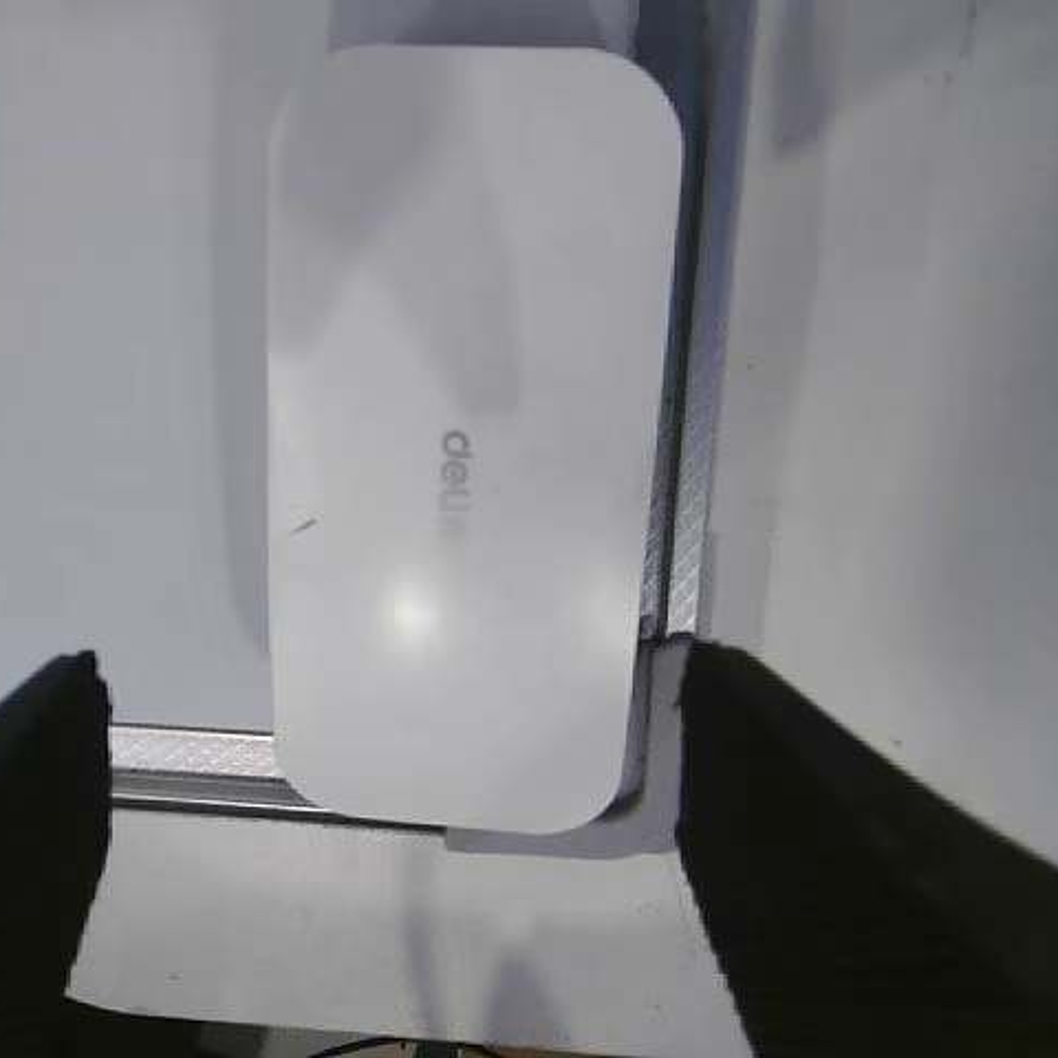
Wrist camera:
the eraser at 468,430 how wide
[cm]

6 centimetres

how long is the thing, the eraser at 468,430
[cm]

13 centimetres

